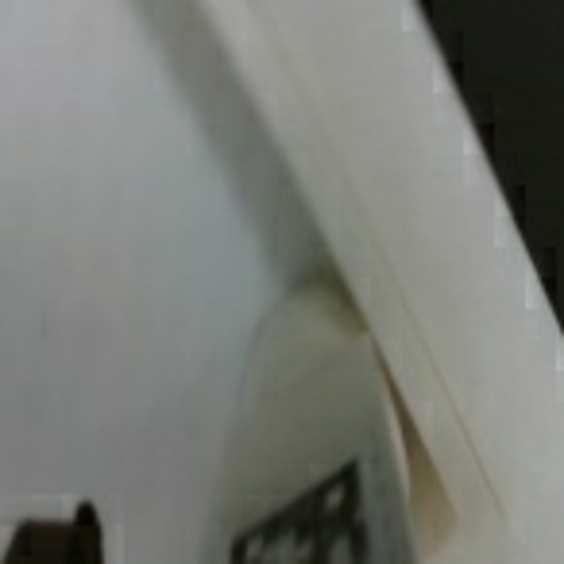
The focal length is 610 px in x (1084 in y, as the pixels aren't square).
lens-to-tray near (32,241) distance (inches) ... 5.3
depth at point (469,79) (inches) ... 5.1
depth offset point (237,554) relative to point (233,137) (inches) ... -1.5
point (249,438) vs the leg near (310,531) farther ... point (249,438)
